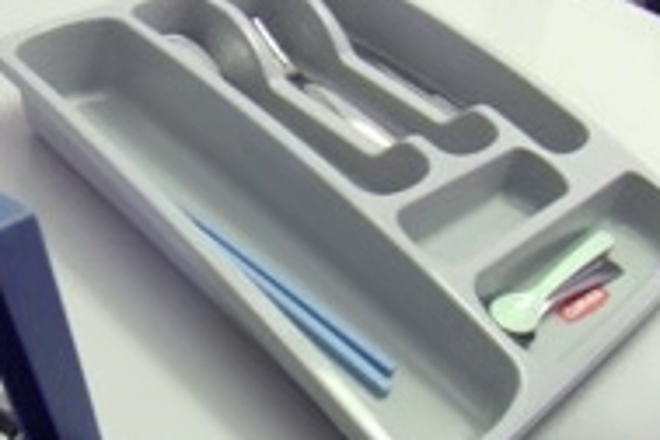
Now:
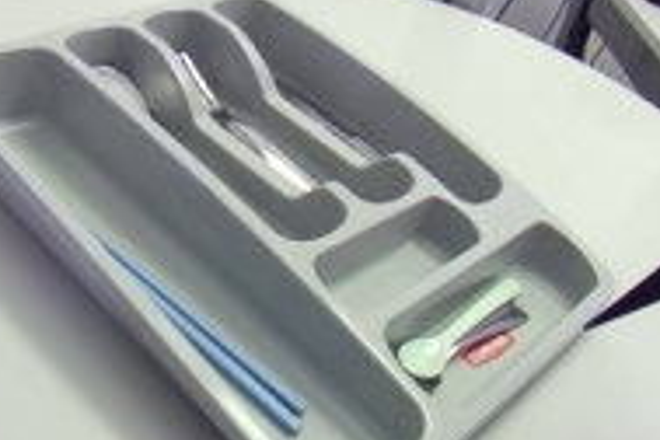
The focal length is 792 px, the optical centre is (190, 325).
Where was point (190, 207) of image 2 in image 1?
[268, 167]
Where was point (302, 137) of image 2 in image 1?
[380, 96]
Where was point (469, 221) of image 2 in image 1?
[556, 172]
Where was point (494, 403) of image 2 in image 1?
[590, 358]
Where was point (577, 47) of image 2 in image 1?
[657, 5]
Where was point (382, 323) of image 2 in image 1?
[471, 277]
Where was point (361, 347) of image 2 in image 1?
[451, 302]
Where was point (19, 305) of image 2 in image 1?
[95, 273]
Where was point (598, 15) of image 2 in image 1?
out of view
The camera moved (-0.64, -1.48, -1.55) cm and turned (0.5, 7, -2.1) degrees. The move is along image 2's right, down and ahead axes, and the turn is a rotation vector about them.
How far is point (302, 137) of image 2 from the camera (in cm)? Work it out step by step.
Same point in image 1: (380, 96)
Lens distortion: too large to triangulate
Depth by eye ≈ 52.0 cm
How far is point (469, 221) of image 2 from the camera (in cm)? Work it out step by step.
Same point in image 1: (556, 172)
Lens distortion: too large to triangulate
Depth by eye ≈ 45.0 cm
